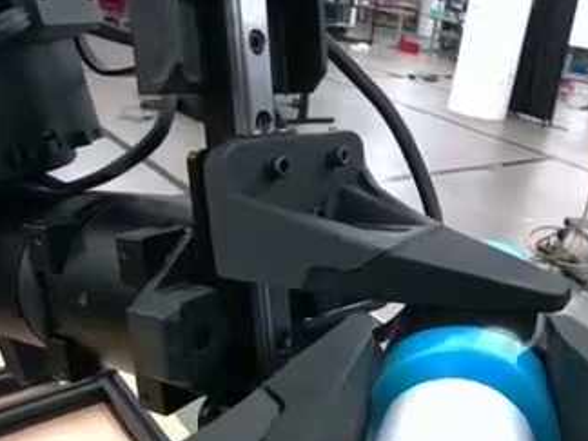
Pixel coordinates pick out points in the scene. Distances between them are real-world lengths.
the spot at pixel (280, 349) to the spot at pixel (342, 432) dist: 7.3 cm
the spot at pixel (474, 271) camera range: 11.7 cm
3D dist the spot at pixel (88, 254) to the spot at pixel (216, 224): 4.6 cm
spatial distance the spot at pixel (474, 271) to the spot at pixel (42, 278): 12.1 cm
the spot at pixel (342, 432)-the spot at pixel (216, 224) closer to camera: The spot at pixel (342, 432)
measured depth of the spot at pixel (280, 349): 14.7 cm
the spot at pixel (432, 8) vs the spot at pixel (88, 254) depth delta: 473.6 cm
